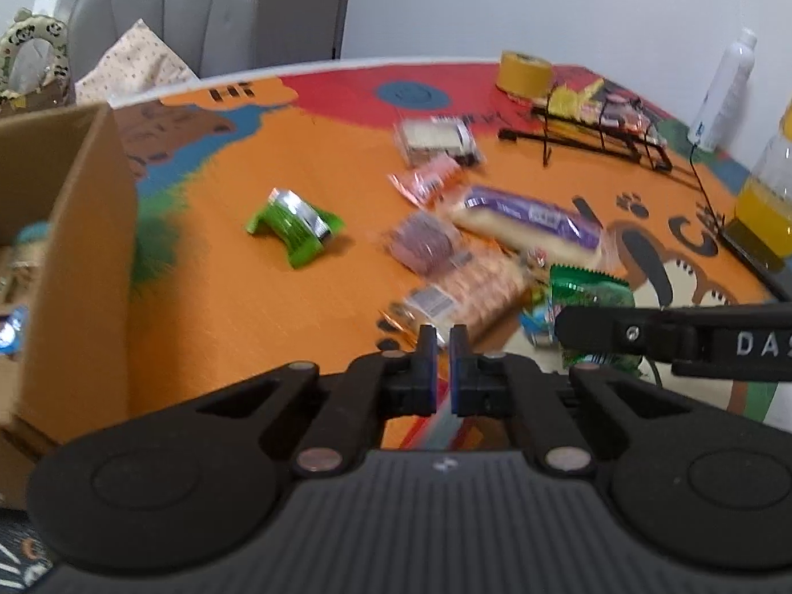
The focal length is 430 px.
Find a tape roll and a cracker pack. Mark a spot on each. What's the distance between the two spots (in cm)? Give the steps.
Tape roll: at (525, 75), depth ≈ 56.9 cm
Cracker pack: at (471, 292), depth ≈ 24.6 cm
Gap in the image plane ≈ 27.7 cm
Depth gap = 56.9 - 24.6 = 32.3 cm
Straight-line distance = √(gap in the image plane² + depth gap²) = √(27.7² + 32.3²) = 42.6 cm
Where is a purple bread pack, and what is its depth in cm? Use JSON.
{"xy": [528, 217], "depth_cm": 30.5}
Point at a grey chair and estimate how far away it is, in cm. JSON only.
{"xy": [162, 5], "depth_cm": 73.4}
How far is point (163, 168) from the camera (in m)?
0.311
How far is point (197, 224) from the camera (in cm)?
27.1
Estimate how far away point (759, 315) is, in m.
0.088
